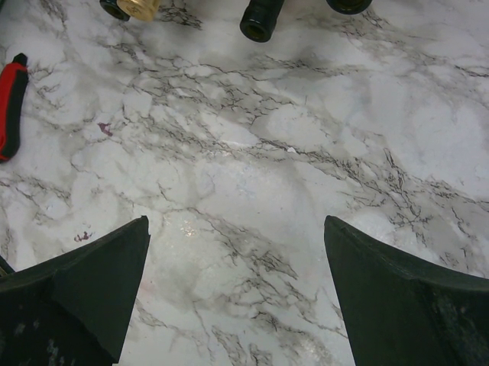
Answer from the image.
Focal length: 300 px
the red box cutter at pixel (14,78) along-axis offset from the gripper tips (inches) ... 11.2
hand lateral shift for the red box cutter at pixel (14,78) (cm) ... left by 30.3
